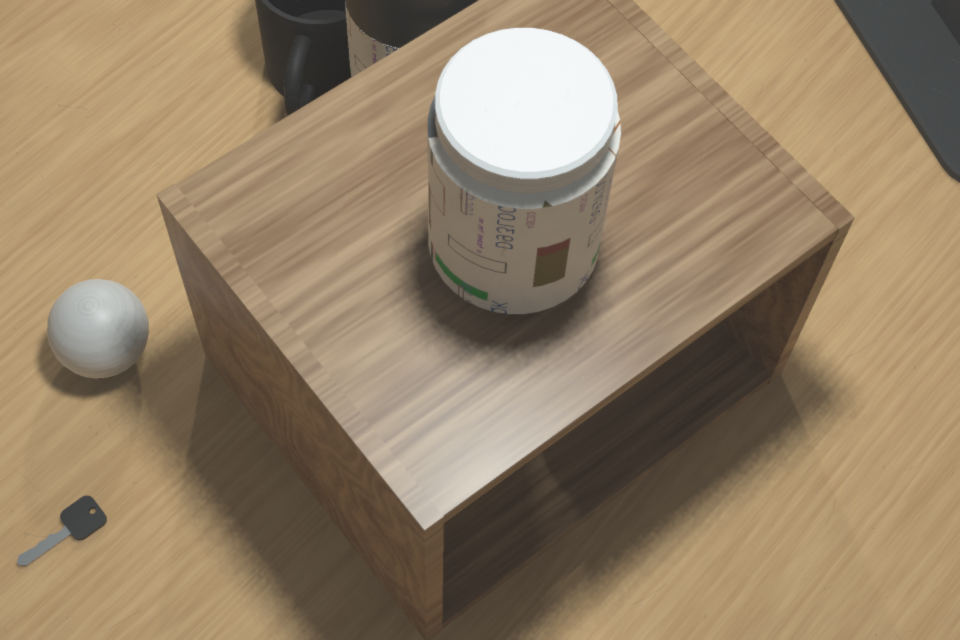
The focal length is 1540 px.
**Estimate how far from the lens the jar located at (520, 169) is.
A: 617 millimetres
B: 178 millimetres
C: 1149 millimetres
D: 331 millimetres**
A

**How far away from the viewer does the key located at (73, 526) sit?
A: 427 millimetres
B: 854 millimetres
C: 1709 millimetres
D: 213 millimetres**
B

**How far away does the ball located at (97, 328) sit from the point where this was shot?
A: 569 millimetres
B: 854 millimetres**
B

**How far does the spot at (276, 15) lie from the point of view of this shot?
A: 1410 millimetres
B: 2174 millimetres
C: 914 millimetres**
C

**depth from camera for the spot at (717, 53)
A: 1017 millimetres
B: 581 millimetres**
A

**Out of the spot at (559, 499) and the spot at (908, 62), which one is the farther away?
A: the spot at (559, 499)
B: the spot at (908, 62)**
B

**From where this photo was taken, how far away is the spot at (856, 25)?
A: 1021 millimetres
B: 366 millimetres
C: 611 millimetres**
A

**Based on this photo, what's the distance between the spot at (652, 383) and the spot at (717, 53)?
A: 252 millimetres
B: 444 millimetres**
A

